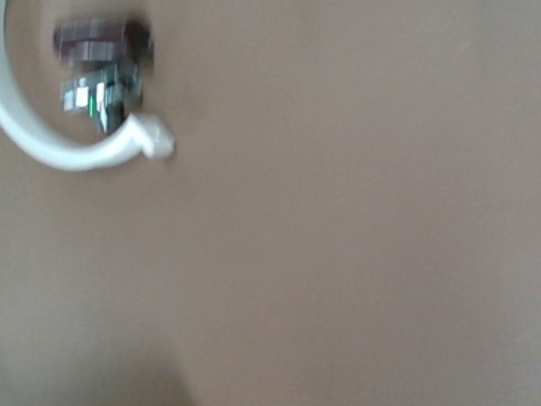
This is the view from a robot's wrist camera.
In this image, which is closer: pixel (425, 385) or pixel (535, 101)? Pixel (535, 101)
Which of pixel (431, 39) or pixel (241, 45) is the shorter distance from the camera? Pixel (431, 39)
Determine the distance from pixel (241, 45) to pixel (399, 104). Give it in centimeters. Around 11.1 centimeters
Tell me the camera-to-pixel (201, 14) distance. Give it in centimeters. Around 39.7 centimeters
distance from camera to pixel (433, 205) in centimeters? Around 35.1 centimeters
